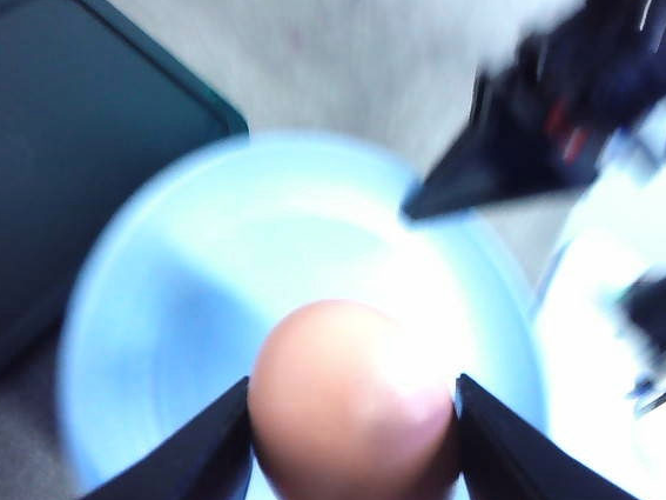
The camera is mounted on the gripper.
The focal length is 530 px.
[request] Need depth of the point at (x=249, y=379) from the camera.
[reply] 12cm
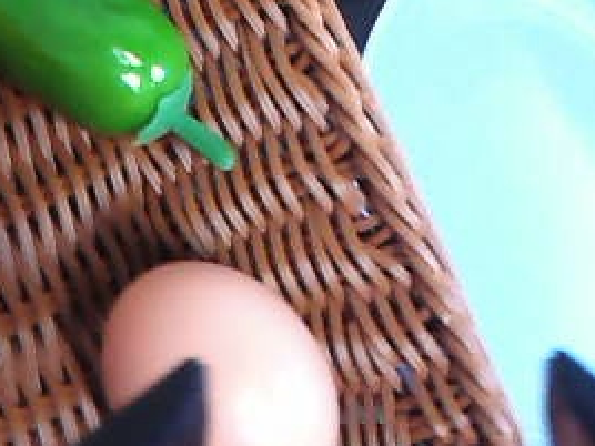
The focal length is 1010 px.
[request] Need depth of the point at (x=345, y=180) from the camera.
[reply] 23cm
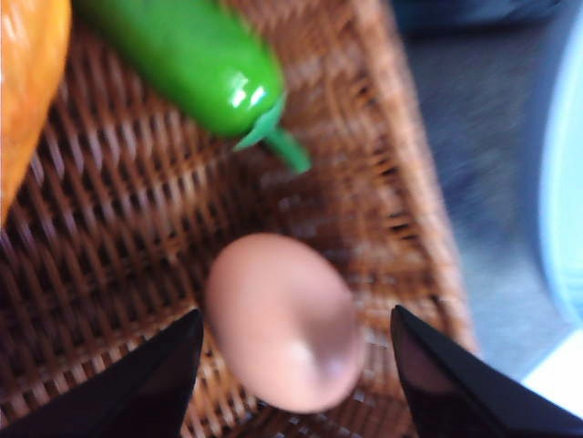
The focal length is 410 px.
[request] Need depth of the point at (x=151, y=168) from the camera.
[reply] 14cm
